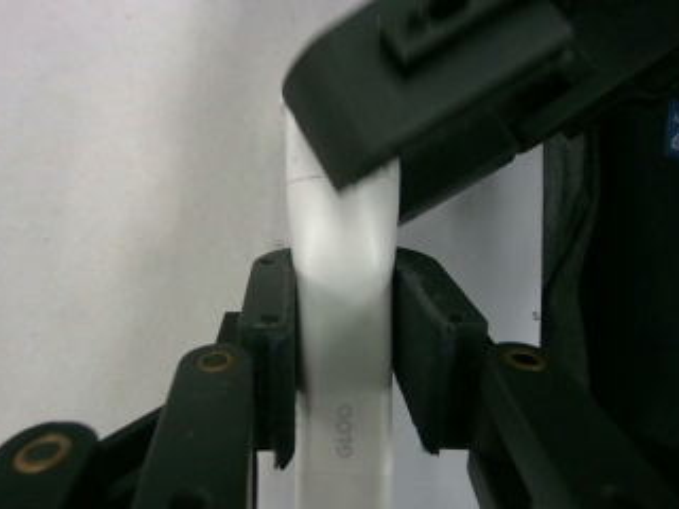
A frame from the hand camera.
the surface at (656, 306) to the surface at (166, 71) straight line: 25.2 centimetres
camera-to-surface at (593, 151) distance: 26.8 centimetres
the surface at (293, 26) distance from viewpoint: 16.4 centimetres
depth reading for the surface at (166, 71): 15.0 centimetres
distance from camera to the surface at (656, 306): 24.4 centimetres
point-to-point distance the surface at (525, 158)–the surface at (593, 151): 12.1 centimetres
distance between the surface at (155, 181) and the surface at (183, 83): 3.5 centimetres
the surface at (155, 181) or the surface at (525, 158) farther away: the surface at (525, 158)
